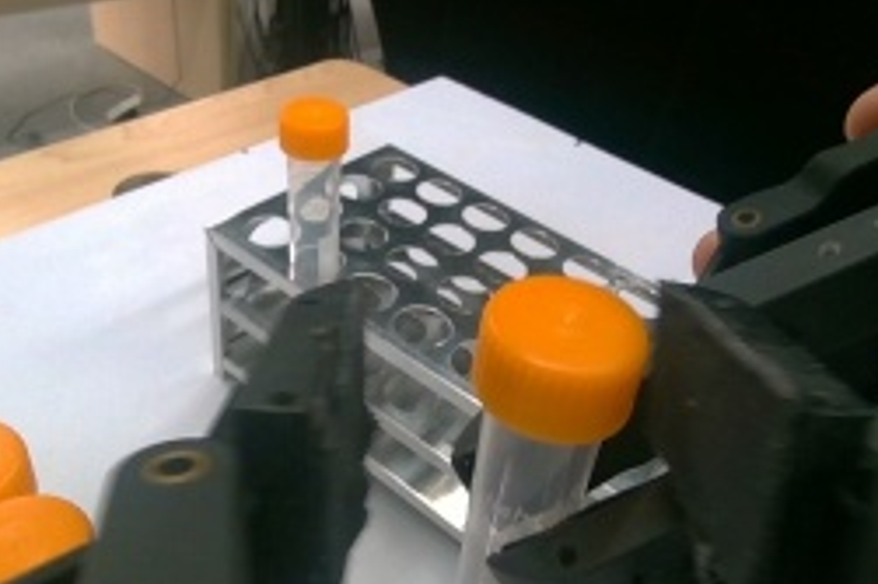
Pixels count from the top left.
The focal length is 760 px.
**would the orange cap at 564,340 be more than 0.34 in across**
Yes.

